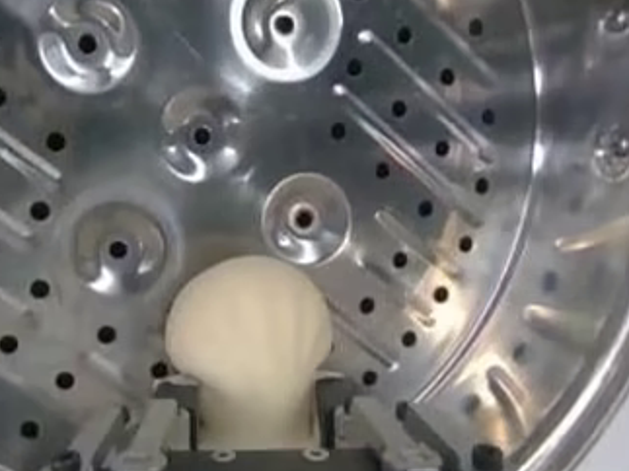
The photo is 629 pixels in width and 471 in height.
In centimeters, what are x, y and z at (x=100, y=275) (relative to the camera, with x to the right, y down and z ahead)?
(-7.7, 1.4, 22.1)

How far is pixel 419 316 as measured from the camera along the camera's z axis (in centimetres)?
26.3

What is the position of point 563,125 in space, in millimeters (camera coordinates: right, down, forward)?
(94, -42, 262)

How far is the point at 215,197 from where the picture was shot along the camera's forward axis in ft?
0.763

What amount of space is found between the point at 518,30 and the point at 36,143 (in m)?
0.189

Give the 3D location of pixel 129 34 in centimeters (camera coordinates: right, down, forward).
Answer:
(-6.4, -7.0, 21.6)

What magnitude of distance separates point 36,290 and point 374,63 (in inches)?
5.94

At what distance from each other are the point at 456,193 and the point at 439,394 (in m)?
0.079

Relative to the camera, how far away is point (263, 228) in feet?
0.788

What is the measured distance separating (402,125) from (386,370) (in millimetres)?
97

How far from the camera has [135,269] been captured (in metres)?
0.225

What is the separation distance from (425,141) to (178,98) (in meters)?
0.098

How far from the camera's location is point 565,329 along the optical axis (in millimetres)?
239

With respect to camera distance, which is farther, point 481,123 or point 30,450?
point 481,123

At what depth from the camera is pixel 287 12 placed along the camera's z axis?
23.6 centimetres

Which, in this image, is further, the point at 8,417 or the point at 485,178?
the point at 485,178

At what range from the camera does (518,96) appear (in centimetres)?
26.7

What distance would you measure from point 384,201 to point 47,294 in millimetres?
132

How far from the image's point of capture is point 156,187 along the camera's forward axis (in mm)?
225

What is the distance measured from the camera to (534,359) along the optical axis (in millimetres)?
243

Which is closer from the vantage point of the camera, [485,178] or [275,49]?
[275,49]
